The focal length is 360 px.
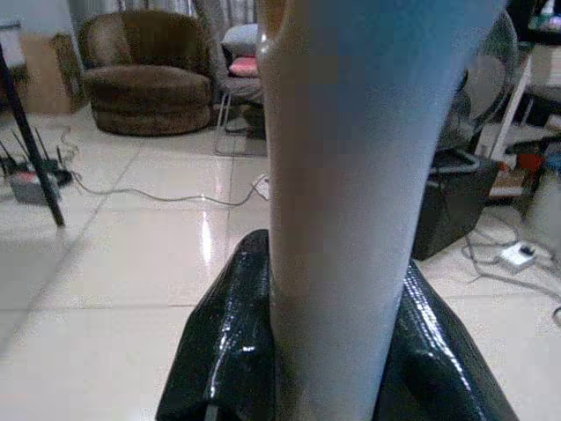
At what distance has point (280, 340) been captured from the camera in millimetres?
62

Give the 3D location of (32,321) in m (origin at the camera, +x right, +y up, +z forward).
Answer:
(-0.616, -0.274, 0.884)

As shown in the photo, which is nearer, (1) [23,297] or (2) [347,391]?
(2) [347,391]

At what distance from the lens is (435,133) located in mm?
54

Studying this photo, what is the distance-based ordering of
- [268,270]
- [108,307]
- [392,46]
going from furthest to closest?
1. [108,307]
2. [268,270]
3. [392,46]

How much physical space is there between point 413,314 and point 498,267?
1.264 m

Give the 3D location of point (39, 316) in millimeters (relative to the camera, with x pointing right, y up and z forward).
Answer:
(-605, -266, 894)

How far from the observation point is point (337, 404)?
0.064 metres

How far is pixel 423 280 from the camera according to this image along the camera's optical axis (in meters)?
0.069

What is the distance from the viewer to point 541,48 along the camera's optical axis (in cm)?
110.2

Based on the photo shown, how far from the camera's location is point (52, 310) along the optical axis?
35.81 inches

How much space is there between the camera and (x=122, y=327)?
881mm

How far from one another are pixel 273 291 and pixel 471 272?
1.208 metres

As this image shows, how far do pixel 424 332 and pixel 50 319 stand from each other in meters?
1.055

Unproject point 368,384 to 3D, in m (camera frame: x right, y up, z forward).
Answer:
(0.016, -0.031, 0.063)

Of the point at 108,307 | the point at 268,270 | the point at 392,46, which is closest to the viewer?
the point at 392,46

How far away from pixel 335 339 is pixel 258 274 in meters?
0.019

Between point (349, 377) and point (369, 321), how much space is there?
12 mm

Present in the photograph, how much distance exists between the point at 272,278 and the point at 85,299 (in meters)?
1.045

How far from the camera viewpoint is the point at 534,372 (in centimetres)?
83.8

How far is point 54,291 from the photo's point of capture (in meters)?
0.961

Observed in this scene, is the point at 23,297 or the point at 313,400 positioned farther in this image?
the point at 23,297
